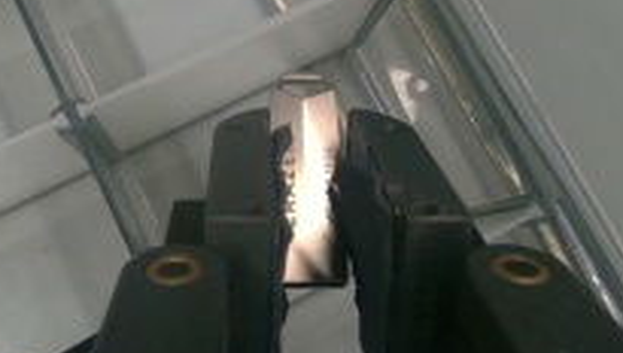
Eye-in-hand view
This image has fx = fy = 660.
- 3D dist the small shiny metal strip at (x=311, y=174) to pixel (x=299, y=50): 4.9 cm
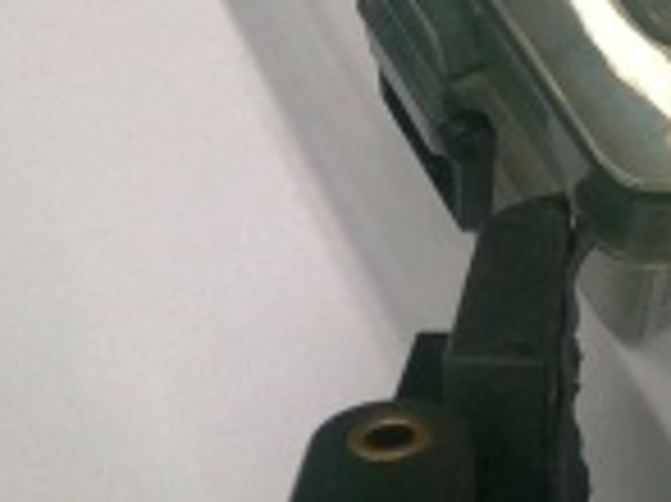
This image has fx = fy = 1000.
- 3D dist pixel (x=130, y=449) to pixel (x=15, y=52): 7.0 cm
